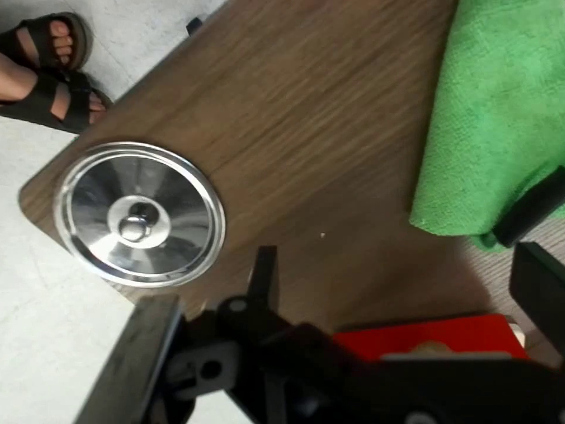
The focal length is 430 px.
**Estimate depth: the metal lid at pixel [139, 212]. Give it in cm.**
25.5 centimeters

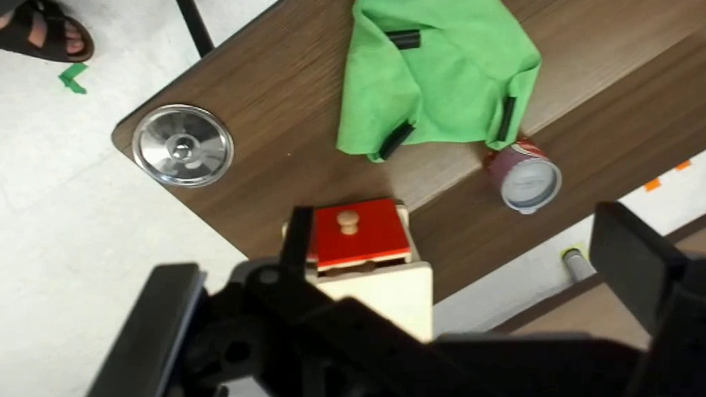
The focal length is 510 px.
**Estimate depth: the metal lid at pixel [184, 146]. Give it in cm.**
52.6 centimeters

